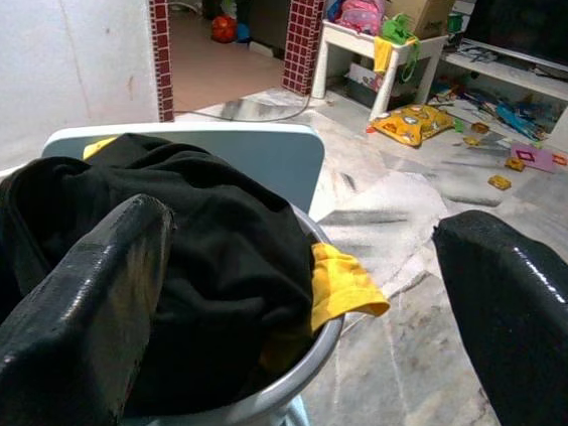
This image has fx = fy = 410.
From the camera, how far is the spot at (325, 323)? 13.9 in
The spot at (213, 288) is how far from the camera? 10.4 in
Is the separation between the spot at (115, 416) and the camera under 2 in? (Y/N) N
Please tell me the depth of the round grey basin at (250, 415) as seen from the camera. 11.2 in
